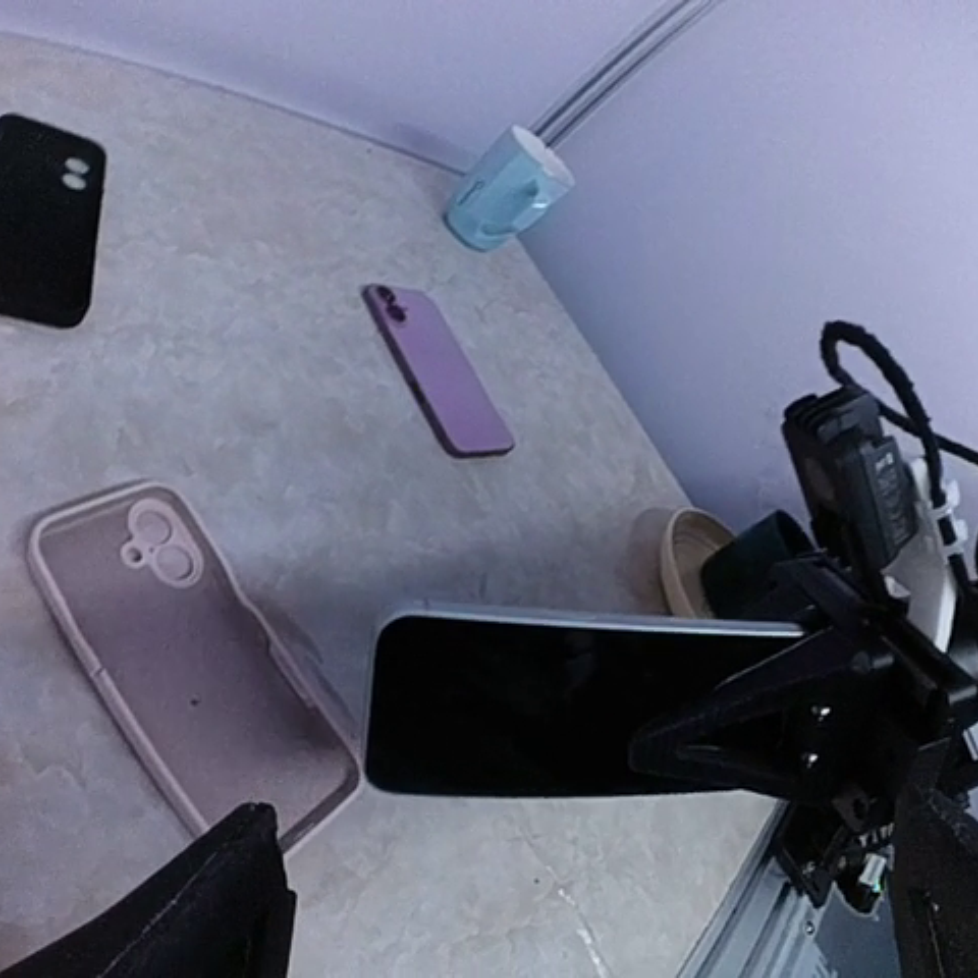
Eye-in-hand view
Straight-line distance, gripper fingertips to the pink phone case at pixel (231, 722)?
202 mm away.
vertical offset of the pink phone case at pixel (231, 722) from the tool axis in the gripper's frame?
It's 98 mm down in the gripper's frame.
